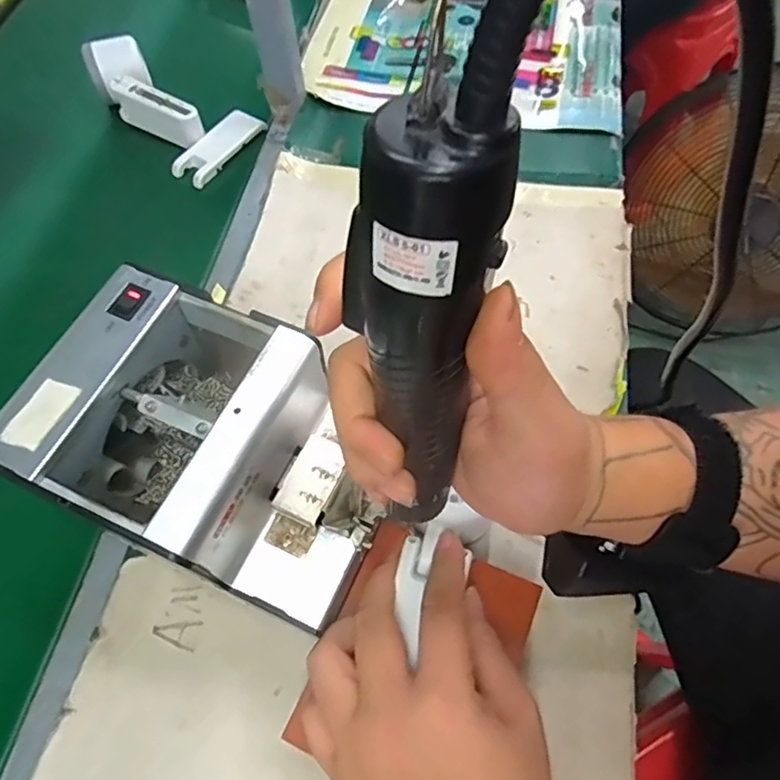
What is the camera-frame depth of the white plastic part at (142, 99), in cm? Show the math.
Edge pixels: (92, 40), (187, 148)
Actual size across the view ≈ 15.0 cm
Size in pixels = √((187 − 92)² + (148 − 40)²) = 144 px
Focal length ≈ 590 px
Distance = focal length × actual size / size in pixels = 590 × 15.0 / 144 = 61.5 cm
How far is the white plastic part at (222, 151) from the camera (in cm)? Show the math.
Edge pixels: (178, 178), (248, 114)
Actual size across the view ≈ 9.6 cm
Size in pixels = √((248 − 178)² + (178 − 114)²) = 95 px
Distance = focal length × actual size / size in pixels = 590 × 9.6 / 95 = 59.6 cm
